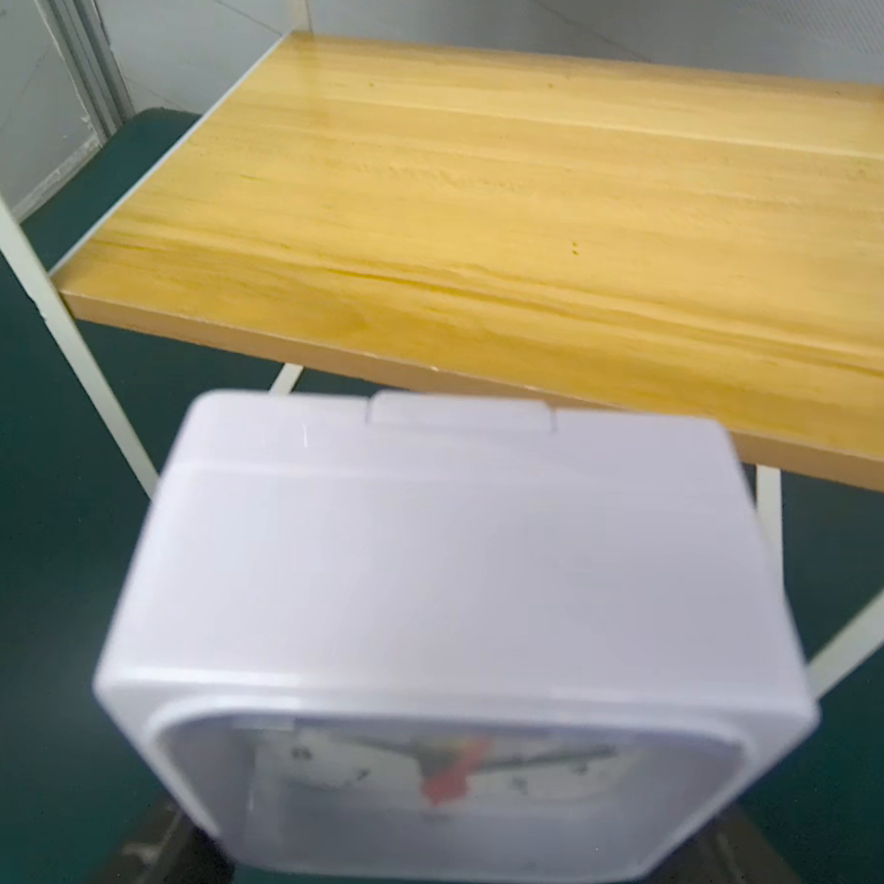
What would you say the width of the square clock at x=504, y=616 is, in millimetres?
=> 62 mm
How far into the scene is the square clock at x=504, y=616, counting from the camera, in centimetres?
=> 6.0 cm
